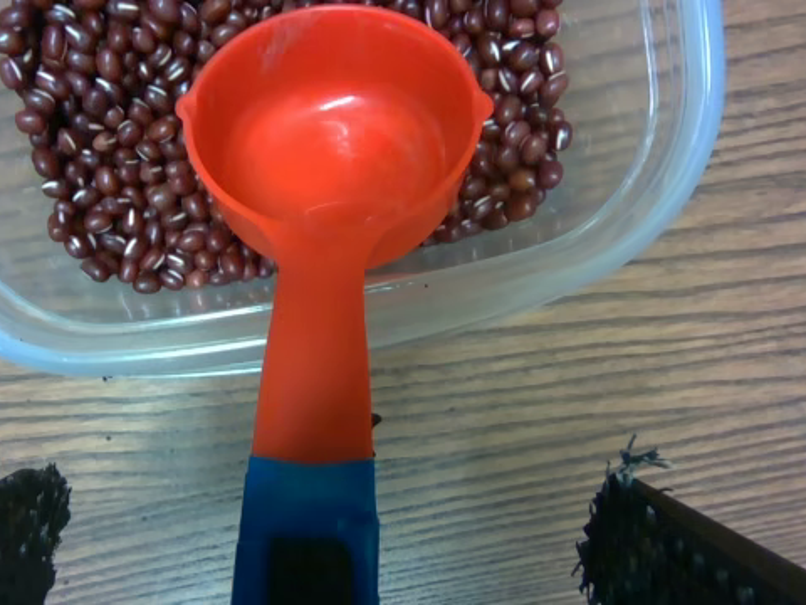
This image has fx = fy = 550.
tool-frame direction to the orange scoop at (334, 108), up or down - up
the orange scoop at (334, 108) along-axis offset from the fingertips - 0.07 meters
